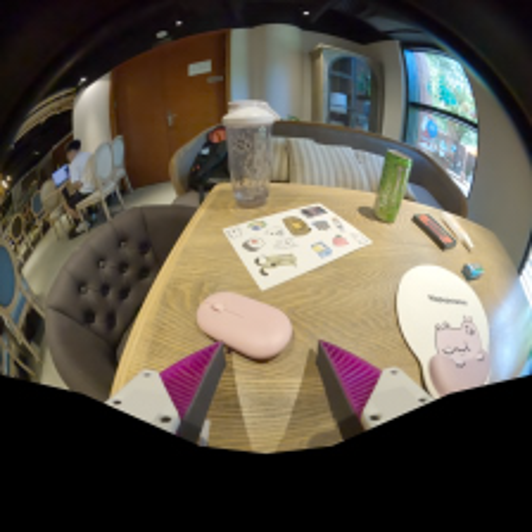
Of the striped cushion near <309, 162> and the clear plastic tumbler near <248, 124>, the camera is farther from the striped cushion.
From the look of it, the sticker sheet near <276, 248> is 314 mm from the camera.
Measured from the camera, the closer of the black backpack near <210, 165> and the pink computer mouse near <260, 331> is the pink computer mouse.
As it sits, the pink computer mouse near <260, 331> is 30 mm tall.
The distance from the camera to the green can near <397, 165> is 290 mm.
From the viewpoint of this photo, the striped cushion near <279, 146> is 1144 mm away.
